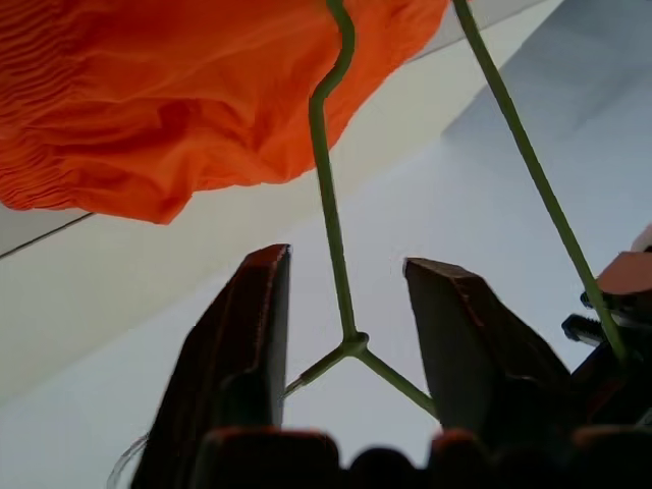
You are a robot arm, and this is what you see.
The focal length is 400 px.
The surface at column 263, row 139 vs the surface at column 253, row 313: is the first one nearer the camera? Reply YES or NO.
=> NO.
Please estimate how far the surface at column 454, row 414 lies from the surface at column 269, row 118. Tell me briefly.
=> ~23.4 cm
Where along the depth axis is the surface at column 454, row 414, counting from the camera? Answer in a sentence.
=> That's 7.5 cm.
From where this photo was taken, how far away is the surface at column 376, row 35? Tell me briefly.
=> 29.8 cm.
What's the distance to the surface at column 269, row 118 from the camera position? Tell me briefly.
=> Looks like 27.0 cm.
Work out how far the surface at column 623, row 352 is from the camera's viewpoint. Tell me briefly.
=> Roughly 13.8 cm from the viewpoint.
